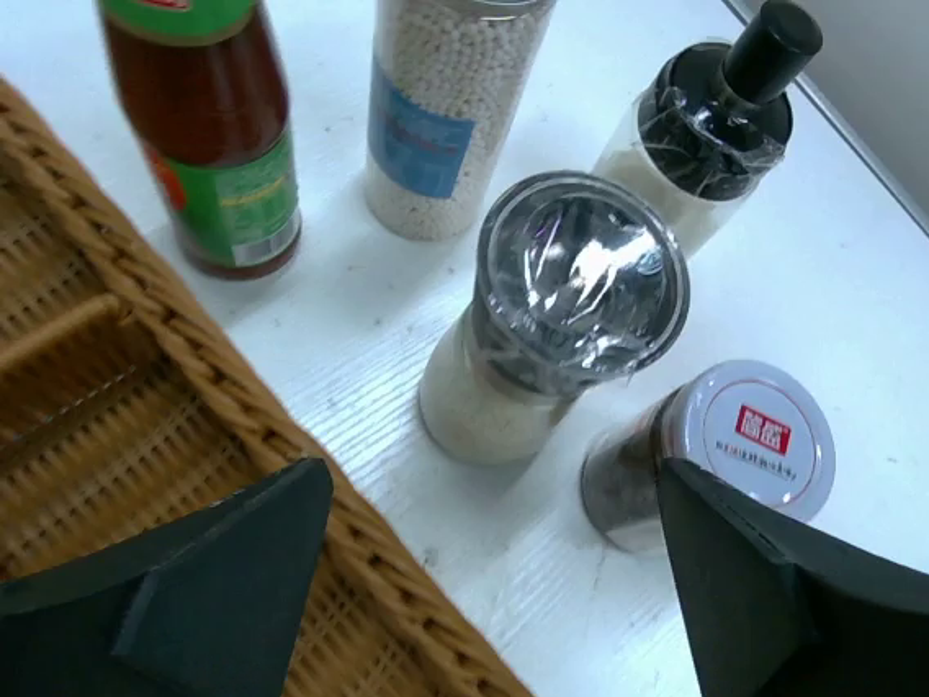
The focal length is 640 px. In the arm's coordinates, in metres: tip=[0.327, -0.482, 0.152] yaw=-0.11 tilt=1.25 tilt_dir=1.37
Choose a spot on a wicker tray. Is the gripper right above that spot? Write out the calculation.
Wicker tray: pixel (136, 418)
Spot straight below the gripper: (415, 546)
Offset right in the image ≈ -0.112 m
Offset up in the image ≈ 0.043 m
Image right, in the arm's axes = (cos(yaw), sin(yaw)) = (cos(-0.11), sin(-0.11)) = (0.994, -0.110)
Image up, in the arm's axes = (-sin(yaw), cos(yaw)) = (0.110, 0.994)
Move = offset right · image right + offset up · image up = -0.112 · (0.994, -0.110) + 0.043 · (0.110, 0.994) = (-0.107, 0.055) m
Target = tip + move = (0.327, -0.482) + (-0.107, 0.055) = (0.220, -0.427) m
Length of the move = √((-0.107)² + 0.055²) = 0.120 m
Lined up (within 0.02 m)? 0.120 ≥ 0.02, so no
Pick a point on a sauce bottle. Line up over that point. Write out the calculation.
Sauce bottle: pixel (198, 74)
Spot straight below the gripper: (415, 546)
Offset right in the image ≈ -0.083 m
Offset up in the image ≈ 0.112 m
Image right, in the arm's axes = (cos(yaw), sin(yaw)) = (cos(-0.11), sin(-0.11)) = (0.994, -0.110)
Image up, in the arm's axes = (-sin(yaw), cos(yaw)) = (0.110, 0.994)
Move = offset right · image right + offset up · image up = -0.083 · (0.994, -0.110) + 0.112 · (0.110, 0.994) = (-0.070, 0.120) m
Target = tip + move = (0.327, -0.482) + (-0.070, 0.120) = (0.257, -0.362) m
Length of the move = √((-0.070)² + 0.120²) = 0.139 m
Already lined up (within 0.02 m)? 0.139 ≥ 0.02, so no
